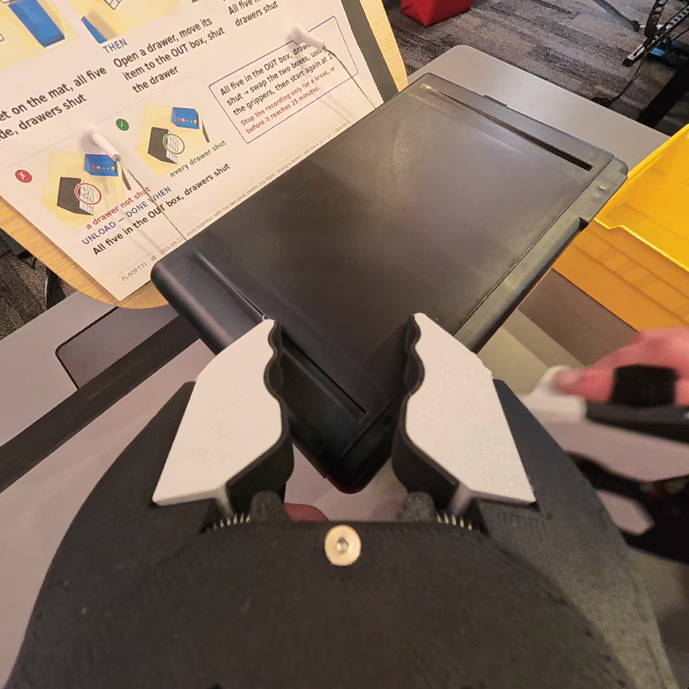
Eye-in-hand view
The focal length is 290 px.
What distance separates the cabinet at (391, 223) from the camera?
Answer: 16.7 cm
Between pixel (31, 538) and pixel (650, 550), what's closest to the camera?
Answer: Pixel (650, 550)
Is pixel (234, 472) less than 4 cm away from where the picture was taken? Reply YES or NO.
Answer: NO
